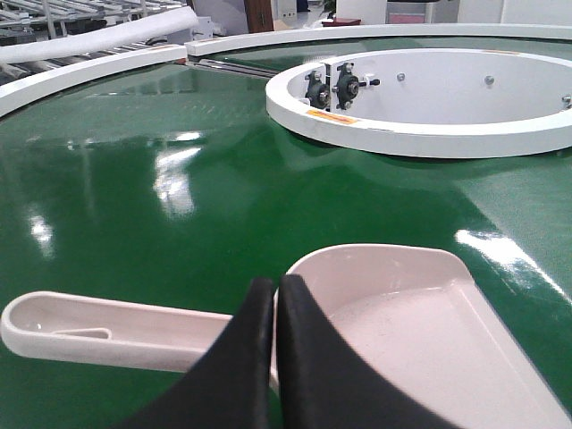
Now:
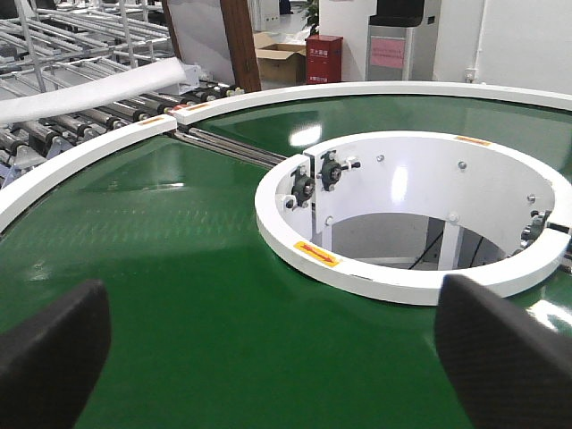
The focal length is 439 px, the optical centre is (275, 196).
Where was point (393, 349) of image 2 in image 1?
[416, 190]
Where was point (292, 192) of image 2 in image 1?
[306, 96]
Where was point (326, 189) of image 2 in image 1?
[342, 106]
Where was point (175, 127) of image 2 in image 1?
[185, 56]
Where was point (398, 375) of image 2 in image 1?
[421, 206]
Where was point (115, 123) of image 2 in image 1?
hidden
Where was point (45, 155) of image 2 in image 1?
hidden
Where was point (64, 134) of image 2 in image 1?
hidden
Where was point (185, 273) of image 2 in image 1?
[187, 144]
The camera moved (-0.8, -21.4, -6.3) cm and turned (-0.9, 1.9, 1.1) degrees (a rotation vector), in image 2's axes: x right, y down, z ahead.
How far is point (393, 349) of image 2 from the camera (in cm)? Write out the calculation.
Match in image 1: (416, 190)
Lens distortion: small
With the camera's turn undone = (416, 190) rotated by (0.9, -1.9, -1.1) degrees = (400, 181)
Shift in y = 181 - 349 = -168 px
Pixels from centre = 181 - 196 = -15 px
Depth = (focal length * move down - pixels from centre * move ahead) / shift = (439 * (-21.4) - (-15) * (-6.3)) / (-168) = (-9394.6 - 94.5) / (-168) = -9489.1 / (-168) = 56.5 cm
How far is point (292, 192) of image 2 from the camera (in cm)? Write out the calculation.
Match in image 1: (306, 96)
Lens distortion: small
With the camera's turn undone = (306, 96) rotated by (0.9, -1.9, -1.1) degrees = (289, 88)
Shift in y = 88 - 192 = -104 px
Pixels from centre = 88 - 196 = -108 px
Depth = (focal length * move down - pixels from centre * move ahead) / shift = (439 * (-21.4) - (-108) * (-6.3)) / (-104) = (-9394.6 - 680.4) / (-104) = -10075 / (-104) = 96.9 cm
